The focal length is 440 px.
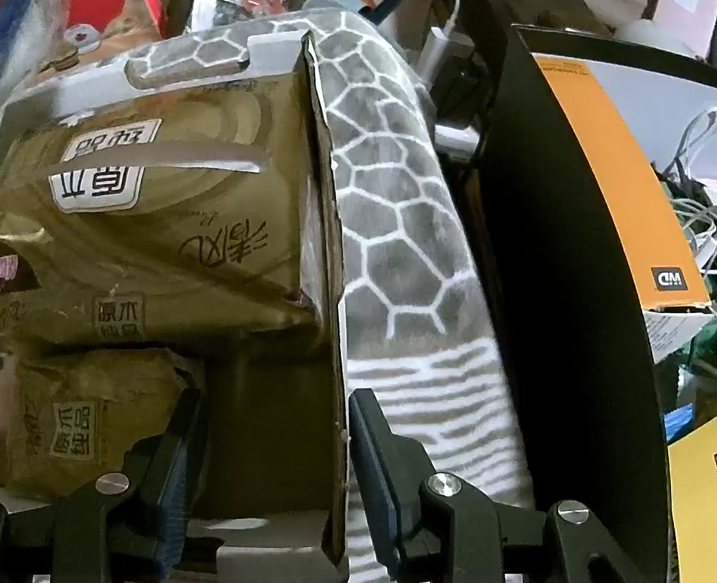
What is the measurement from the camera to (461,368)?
0.160 metres

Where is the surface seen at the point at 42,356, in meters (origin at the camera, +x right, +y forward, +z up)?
(-0.113, 0.129, -0.025)

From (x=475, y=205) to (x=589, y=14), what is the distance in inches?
10.10

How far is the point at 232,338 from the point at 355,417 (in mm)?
52

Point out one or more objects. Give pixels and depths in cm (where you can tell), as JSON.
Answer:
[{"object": "grey honeycomb-patterned blanket", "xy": [400, 212], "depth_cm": 19.1}, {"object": "open cardboard box", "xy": [329, 313]}, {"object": "smaller gold pack", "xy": [91, 421], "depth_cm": 11.6}, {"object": "large gold tissue pack", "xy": [156, 198], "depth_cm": 11.6}]

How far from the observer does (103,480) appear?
0.069 meters

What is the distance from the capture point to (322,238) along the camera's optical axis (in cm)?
13.3

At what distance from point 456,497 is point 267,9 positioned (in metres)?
0.657

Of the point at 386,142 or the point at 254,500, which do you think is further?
the point at 386,142

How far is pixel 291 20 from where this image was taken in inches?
10.23

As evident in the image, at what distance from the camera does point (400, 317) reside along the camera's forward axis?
169 mm

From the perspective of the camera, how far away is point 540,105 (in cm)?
16.6

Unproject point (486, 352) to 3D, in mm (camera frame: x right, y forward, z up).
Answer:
(49, 163, -23)

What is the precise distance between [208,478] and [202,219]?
0.088m

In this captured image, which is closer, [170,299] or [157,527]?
[157,527]

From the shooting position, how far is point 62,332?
0.126 metres

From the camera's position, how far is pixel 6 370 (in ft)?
0.482

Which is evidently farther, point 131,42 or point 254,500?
point 131,42
